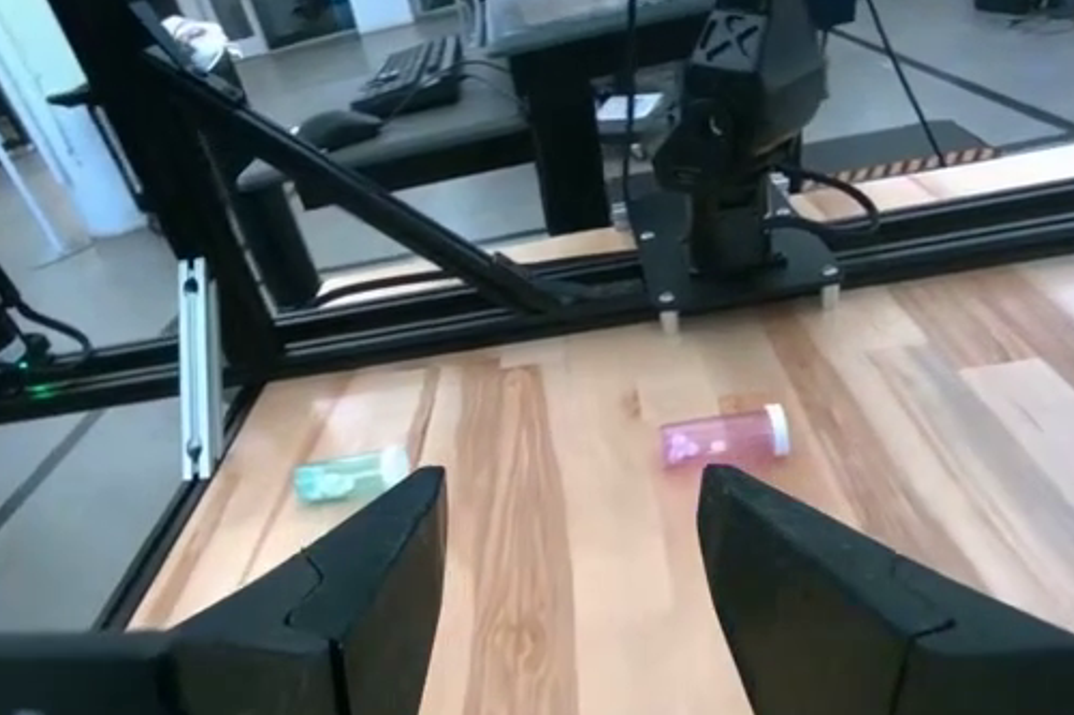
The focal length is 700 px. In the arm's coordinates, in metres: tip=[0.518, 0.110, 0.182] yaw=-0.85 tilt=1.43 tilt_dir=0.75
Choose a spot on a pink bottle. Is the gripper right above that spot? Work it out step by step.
Pink bottle: pixel (727, 436)
Where the gripper would land: below the image
Error right in the image ≈ 0.069 m
Error up in the image ≈ 0.218 m
Image right, in the arm's axes = (cos(yaw), sin(yaw)) = (cos(-0.85), sin(-0.85)) = (0.660, -0.751)
Image up, in the arm's axes = (-sin(yaw), cos(yaw)) = (0.751, 0.660)
Move = error right × image right + error up × image up = 0.069 × (0.660, -0.751) + 0.218 × (0.751, 0.660) = (0.209, 0.092) m
Goal = tip + move = (0.518, 0.110) + (0.209, 0.092) = (0.727, 0.202) m
Distance to move = √(0.209² + 0.092²) = 0.228 m
Lined up (within 0.02 m)? 0.228 ≥ 0.02, so no
